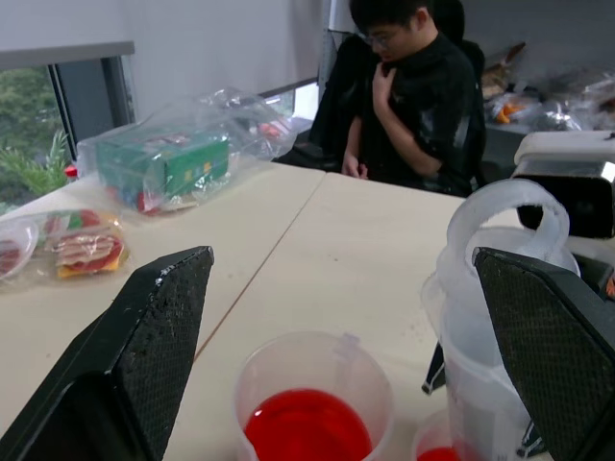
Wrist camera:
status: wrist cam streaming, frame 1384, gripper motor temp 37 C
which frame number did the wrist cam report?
The wrist cam reported frame 1384.
What is the distance between the camera and the spot at pixel (414, 87)? In m, please. Answer in a sentence.
The spot at pixel (414, 87) lies at roughly 1.037 meters from the camera.
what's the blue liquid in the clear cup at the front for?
Can't tell, but it's red, not blue.
Based on this photo, what's the distance between the spot at pixel (414, 87) and the spot at pixel (53, 124)? In m, please. Reply in plain English.
Straight-line distance, the spot at pixel (414, 87) to the spot at pixel (53, 124): 0.930 meters.
So which is further, the spot at pixel (53, 124) or the spot at pixel (367, 356)? Answer in a sentence.
When the spot at pixel (53, 124) and the spot at pixel (367, 356) are compared by camera distance, the farther is the spot at pixel (53, 124).
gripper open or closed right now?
The gripper is open, with a wide gap between its two black fingers.
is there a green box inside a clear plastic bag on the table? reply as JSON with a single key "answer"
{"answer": "yes"}
